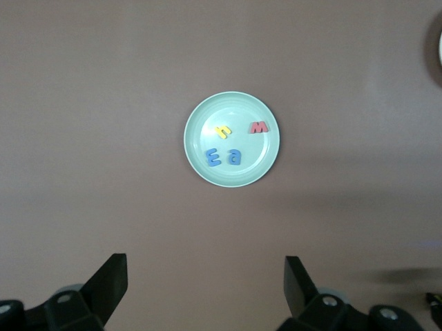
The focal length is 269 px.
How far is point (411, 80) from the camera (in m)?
0.54
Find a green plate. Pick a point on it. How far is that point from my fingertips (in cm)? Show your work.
Where the fingertips would meet: pixel (206, 269), depth ≈ 16.4 cm
Green plate: pixel (238, 176), depth ≈ 58.3 cm
Forward = object depth − fingertip depth = 58.3 − 16.4 = 41.9 cm
Right of the fingertips ≈ 4.4 cm
Down from the fingertips ≈ -4.5 cm
Total distance = √(forward² + right² + down²) = √(41.9² + 4.4² + (-4.5)²) = 42.4 cm
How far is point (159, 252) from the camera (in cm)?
62.7
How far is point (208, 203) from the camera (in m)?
0.60
